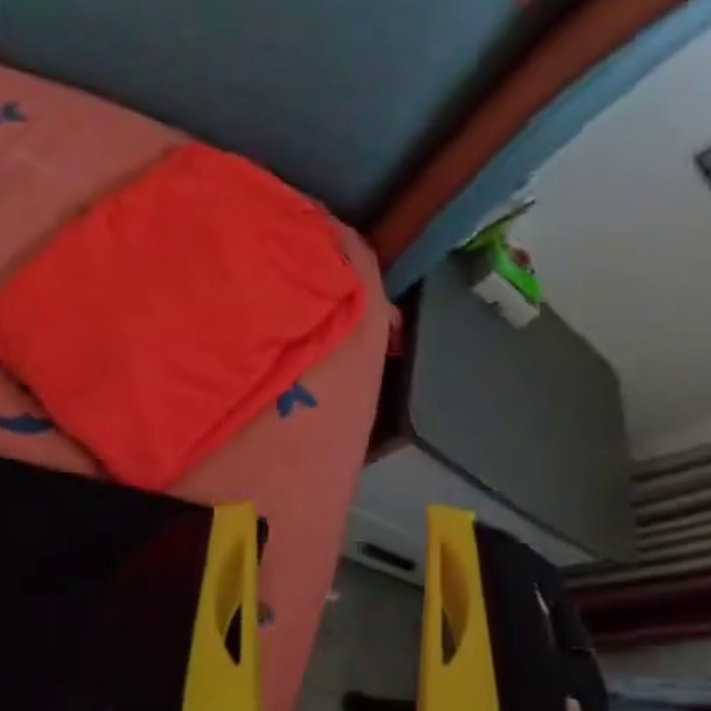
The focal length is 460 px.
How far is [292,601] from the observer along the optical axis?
0.975 ft

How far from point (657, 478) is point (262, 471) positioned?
1.02 meters

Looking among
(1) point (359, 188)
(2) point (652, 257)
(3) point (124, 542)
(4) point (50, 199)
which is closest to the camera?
(3) point (124, 542)

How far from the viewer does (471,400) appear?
56.0 cm

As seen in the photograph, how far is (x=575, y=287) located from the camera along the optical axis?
77.5cm

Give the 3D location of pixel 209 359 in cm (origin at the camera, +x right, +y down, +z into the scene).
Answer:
(-10.1, 0.0, 31.9)

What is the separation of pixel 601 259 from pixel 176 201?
645mm

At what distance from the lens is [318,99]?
443 millimetres

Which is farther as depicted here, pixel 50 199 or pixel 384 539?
pixel 384 539

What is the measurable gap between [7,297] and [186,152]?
0.21 metres

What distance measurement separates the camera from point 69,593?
0.696 ft

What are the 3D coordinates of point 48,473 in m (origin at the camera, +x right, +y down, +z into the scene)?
(-0.190, 0.061, 0.241)

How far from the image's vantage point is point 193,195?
374 millimetres

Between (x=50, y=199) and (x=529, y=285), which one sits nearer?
(x=50, y=199)

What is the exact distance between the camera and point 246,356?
0.34 metres

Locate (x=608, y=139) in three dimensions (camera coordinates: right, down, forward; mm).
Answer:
(340, -319, 577)

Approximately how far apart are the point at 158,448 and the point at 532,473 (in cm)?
47.2

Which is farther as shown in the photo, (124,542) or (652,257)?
(652,257)

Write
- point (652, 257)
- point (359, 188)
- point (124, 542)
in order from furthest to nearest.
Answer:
point (652, 257)
point (359, 188)
point (124, 542)

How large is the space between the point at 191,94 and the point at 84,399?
340 mm

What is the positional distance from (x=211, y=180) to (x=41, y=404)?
0.775 ft

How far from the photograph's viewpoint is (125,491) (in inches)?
10.17

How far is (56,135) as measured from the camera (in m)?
0.37
